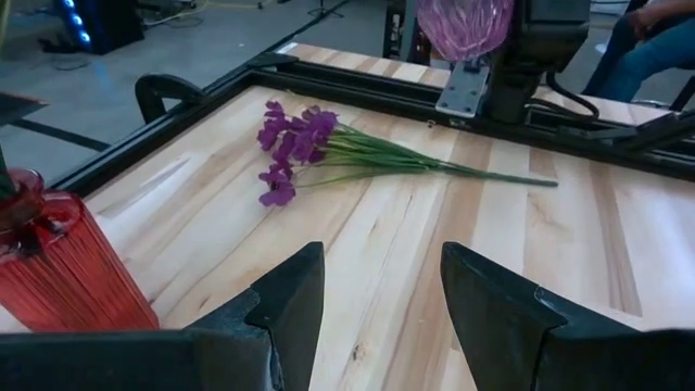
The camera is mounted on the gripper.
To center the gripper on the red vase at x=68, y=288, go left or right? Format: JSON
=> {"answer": "left"}
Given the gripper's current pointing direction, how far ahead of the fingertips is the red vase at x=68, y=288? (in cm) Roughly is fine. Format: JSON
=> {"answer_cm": 5}
